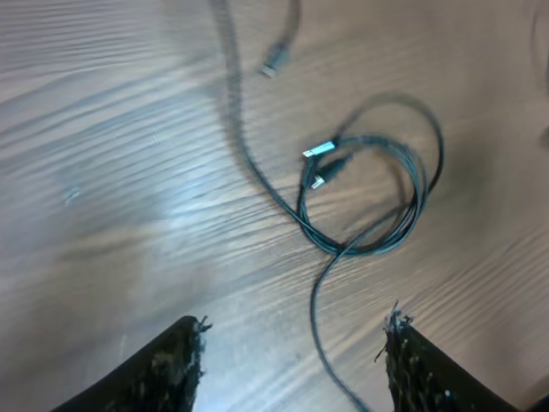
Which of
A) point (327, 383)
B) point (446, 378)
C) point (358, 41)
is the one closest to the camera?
point (446, 378)

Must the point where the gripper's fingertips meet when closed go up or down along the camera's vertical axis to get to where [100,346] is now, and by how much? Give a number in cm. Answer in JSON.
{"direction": "down", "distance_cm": 7.2}

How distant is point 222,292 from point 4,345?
0.154m

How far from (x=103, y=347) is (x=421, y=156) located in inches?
13.61

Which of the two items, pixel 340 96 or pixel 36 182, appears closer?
pixel 36 182

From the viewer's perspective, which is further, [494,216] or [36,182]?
[494,216]

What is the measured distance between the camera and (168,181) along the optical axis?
1.012 ft

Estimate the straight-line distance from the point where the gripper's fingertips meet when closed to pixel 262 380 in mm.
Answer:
263

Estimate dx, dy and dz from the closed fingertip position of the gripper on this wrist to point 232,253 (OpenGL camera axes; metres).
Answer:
(-0.041, -0.007, -0.228)

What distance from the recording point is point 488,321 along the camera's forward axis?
41.7 cm

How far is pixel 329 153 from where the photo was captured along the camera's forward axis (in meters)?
0.356

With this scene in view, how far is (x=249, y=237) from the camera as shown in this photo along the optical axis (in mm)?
328

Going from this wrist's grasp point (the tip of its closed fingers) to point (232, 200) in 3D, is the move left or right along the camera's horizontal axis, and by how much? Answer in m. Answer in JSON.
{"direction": "left", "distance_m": 0.041}

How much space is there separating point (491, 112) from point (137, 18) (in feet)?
1.287

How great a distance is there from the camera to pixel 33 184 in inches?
10.96

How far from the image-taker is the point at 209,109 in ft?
1.053

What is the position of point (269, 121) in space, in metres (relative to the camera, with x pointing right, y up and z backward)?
(-0.004, 0.076, -0.337)

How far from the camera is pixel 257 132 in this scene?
33.4 cm

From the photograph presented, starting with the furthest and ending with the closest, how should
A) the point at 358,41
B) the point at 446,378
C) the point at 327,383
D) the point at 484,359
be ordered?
the point at 484,359 > the point at 358,41 > the point at 327,383 > the point at 446,378

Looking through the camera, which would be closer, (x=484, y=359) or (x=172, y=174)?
(x=172, y=174)

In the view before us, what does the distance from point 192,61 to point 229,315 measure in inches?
8.54

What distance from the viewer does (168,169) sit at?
30.9 cm

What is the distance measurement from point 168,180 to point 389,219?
21.8cm

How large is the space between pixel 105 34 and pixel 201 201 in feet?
0.488

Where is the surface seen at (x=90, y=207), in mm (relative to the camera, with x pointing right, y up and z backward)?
(-138, -1, -290)

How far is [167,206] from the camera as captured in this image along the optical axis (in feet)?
1.009

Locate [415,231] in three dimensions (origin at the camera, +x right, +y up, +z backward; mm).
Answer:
(151, -27, -387)
